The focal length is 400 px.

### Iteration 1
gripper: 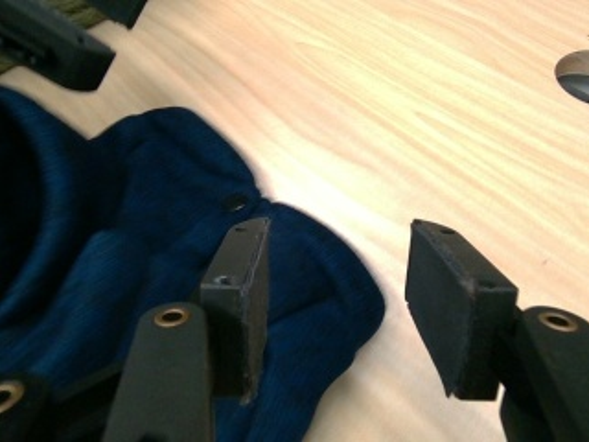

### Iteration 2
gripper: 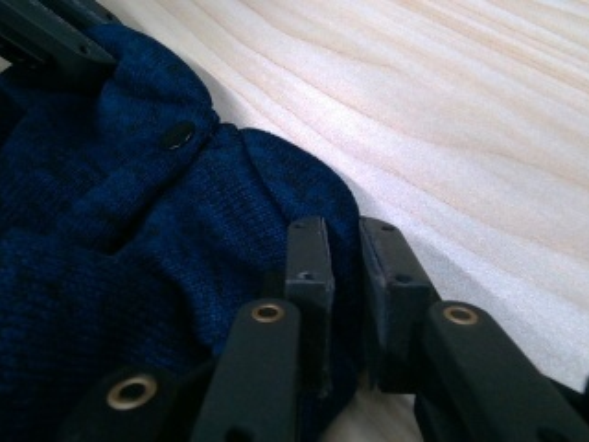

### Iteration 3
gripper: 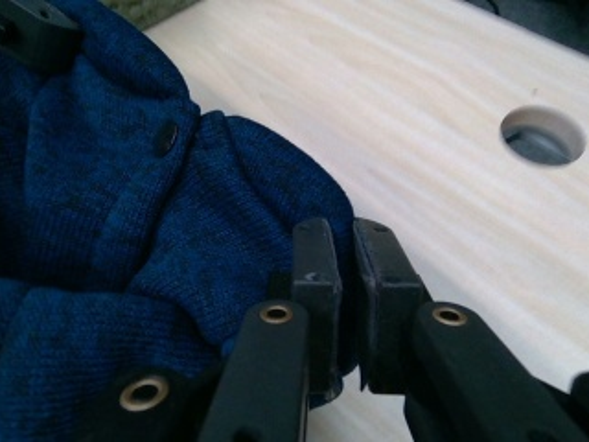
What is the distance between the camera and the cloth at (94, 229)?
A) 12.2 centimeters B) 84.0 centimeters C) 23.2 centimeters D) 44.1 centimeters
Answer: A
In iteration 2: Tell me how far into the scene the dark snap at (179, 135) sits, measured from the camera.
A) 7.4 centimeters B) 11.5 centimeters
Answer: B
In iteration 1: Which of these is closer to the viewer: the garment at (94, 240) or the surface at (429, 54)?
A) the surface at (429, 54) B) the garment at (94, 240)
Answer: B
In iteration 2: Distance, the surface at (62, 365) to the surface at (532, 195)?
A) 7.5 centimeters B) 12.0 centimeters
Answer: B
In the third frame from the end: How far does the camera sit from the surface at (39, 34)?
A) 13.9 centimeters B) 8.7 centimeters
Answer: A
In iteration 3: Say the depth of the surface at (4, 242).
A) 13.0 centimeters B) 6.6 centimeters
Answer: A
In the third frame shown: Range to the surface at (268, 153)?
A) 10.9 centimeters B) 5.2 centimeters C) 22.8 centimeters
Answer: A
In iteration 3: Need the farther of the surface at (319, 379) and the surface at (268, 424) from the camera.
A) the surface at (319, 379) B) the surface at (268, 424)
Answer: A
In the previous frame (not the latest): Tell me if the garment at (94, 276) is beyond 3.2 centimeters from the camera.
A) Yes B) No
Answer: A
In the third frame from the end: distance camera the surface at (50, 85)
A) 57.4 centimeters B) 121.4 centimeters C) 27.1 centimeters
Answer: C
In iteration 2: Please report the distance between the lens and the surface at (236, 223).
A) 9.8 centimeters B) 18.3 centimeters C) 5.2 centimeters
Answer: A
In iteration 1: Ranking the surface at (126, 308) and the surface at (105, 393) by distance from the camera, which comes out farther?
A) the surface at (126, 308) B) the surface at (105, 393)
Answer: A
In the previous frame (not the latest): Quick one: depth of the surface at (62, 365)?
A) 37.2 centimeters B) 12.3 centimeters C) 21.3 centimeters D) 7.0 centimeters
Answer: D
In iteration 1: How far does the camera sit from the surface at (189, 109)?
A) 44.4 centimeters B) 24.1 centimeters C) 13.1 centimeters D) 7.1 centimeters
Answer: B
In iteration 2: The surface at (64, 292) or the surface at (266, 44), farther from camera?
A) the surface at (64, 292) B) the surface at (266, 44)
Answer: B
